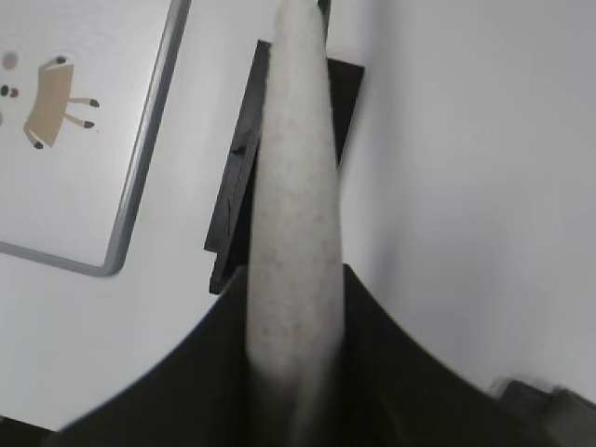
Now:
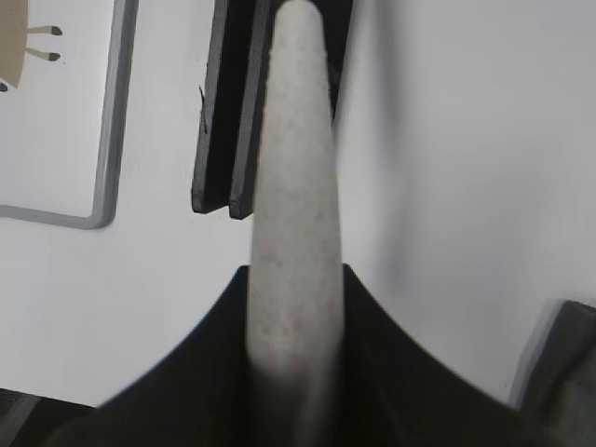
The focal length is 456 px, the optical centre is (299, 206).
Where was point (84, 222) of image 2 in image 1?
[96, 270]
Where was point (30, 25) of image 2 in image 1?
[71, 95]
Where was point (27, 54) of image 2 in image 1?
[65, 119]
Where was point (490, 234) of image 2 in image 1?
[451, 315]
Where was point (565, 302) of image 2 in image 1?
[512, 381]
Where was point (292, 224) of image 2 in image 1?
moved
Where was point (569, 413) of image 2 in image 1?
out of view
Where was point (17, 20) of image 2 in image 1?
[59, 89]
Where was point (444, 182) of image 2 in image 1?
[416, 267]
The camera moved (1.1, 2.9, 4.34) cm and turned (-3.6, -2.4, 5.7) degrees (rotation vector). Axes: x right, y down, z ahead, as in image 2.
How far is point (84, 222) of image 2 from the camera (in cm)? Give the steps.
Same point in image 1: (96, 270)
Lens distortion: small
Without the rotation = (96, 270) rotated by (3.6, 2.4, -5.7) degrees = (126, 259)
Disparity in x = 126 − 84 = 42 px
Pixels from centre = 126 − 299 = -173 px
Depth = (focal length × move right − pixels from centre × move ahead) / disparity = (456 × 1.1 − (-173) × 4.34) / 42 = (501.6 − (-750.82)) / 42 = 1252.42 / 42 = 29.8 cm
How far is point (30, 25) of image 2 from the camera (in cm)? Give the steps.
Same point in image 1: (71, 95)
Lens distortion: small
Without the rotation = (71, 95) rotated by (3.6, 2.4, -5.7) degrees = (80, 89)
Disparity in y = 89 − 25 = 64 px
Pixels from centre = 89 − 206 = -117 px
Depth = (focal length × move down − pixels from centre × move ahead) / disparity = (456 × 2.9 − (-117) × 4.34) / 64 = (1322.4 − (-507.78)) / 64 = 1830.18 / 64 = 28.6 cm
